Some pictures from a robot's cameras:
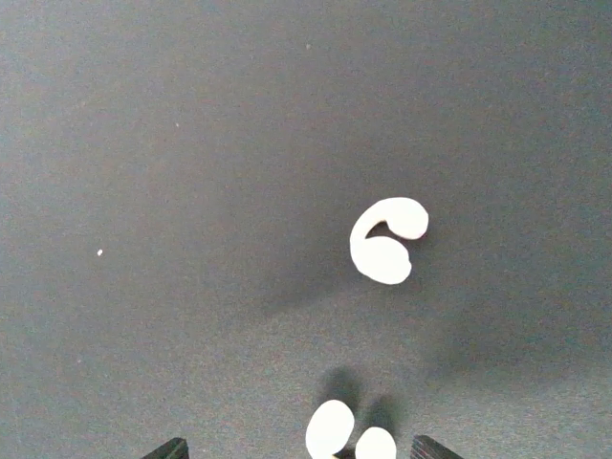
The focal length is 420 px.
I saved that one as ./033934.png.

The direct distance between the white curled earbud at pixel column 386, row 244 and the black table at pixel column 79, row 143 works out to 15.6 centimeters.
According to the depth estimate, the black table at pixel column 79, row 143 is 19.6 centimeters from the camera.
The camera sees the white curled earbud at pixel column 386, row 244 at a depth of 13.6 centimeters.
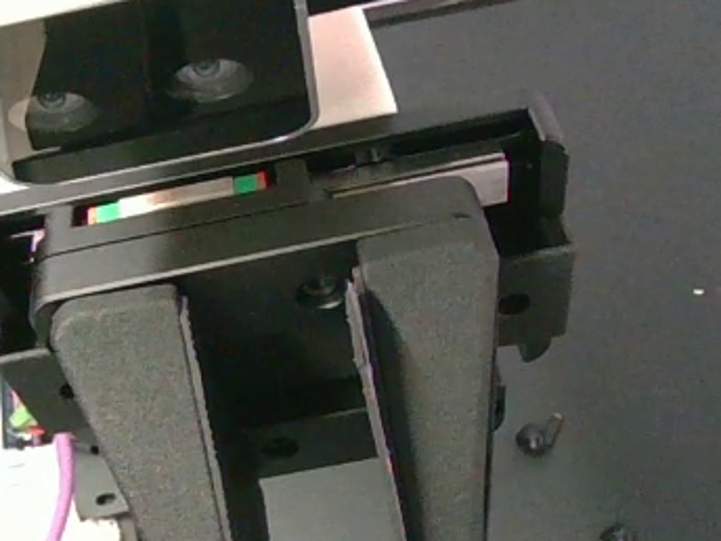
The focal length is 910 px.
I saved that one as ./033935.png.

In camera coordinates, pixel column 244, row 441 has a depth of 16.9 centimeters.
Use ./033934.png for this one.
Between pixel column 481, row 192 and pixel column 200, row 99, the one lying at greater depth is pixel column 200, row 99.
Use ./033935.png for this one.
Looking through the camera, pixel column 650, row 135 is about 63.7 centimeters away.
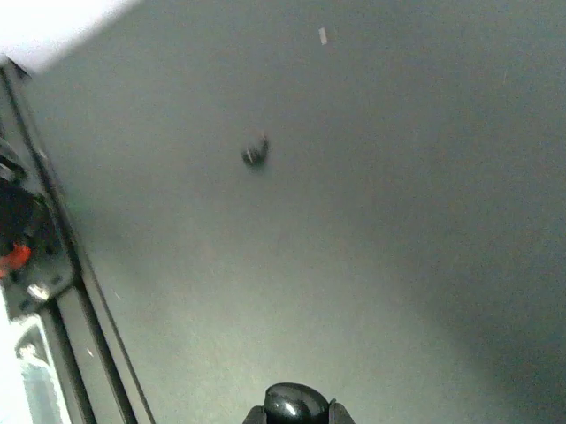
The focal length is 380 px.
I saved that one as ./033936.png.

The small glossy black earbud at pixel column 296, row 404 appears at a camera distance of 10.0 centimeters.
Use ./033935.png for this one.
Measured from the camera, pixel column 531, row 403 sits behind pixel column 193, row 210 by 39.0 centimeters.
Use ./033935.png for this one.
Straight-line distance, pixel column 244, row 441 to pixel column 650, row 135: 53.2 centimeters.
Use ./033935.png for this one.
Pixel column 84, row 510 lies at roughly 48.8 centimeters from the camera.
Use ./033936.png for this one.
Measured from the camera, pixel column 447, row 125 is 29.9 centimeters away.
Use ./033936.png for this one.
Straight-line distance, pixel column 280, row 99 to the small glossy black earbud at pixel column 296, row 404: 30.5 centimeters.
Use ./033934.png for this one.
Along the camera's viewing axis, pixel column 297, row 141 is 16.2 centimeters out.
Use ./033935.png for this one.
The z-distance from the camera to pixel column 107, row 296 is 13.2 centimeters.
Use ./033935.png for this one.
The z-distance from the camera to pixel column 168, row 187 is 14.7 centimeters.
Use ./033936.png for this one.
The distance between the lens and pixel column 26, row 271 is 35.1 centimeters.
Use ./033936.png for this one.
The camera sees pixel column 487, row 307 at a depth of 23.8 centimeters.
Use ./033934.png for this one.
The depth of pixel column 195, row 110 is 17.9 centimeters.
